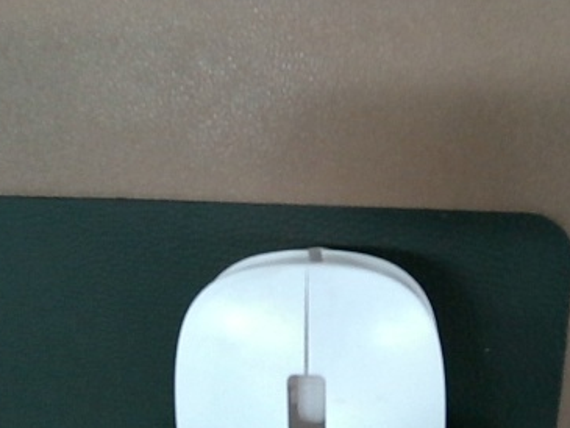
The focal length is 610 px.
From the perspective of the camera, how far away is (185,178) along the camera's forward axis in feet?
0.490

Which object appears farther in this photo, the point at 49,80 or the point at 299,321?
the point at 49,80

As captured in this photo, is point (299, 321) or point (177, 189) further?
point (177, 189)

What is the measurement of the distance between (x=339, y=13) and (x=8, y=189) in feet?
0.305

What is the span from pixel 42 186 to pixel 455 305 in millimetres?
105

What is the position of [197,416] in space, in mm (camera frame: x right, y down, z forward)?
(-18, 43, 128)

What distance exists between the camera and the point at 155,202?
0.152 meters

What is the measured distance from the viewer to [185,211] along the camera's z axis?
5.92 inches

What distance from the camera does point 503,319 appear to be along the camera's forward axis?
0.136m

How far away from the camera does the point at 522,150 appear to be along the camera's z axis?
13.0cm

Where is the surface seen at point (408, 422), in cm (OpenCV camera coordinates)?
(2.6, 4.4, 12.4)

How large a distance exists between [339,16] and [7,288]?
10.9 cm

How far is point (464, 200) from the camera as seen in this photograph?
134 millimetres

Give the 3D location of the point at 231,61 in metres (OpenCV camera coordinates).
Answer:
(-0.012, -0.034, 0.142)

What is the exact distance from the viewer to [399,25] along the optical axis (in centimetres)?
13.2

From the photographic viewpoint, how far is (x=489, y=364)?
5.44 inches

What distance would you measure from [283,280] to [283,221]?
0.023m

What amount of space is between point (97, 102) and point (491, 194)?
9.5 cm

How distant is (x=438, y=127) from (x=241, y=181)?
0.155ft

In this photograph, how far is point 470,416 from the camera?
14.1 centimetres

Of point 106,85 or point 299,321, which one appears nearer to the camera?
point 299,321
